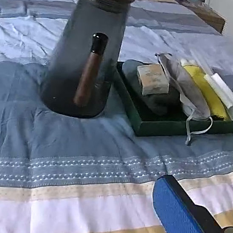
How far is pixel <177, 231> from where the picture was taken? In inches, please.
Roughly 4.0 in.
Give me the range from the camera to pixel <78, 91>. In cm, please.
About 40.1 cm from the camera.
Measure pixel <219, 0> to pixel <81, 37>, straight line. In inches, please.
Just about 79.9 in.
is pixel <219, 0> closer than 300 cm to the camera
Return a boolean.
True
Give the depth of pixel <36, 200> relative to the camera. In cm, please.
Maybe 32.2 cm.
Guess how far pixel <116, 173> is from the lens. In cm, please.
Roughly 39.3 cm from the viewpoint.
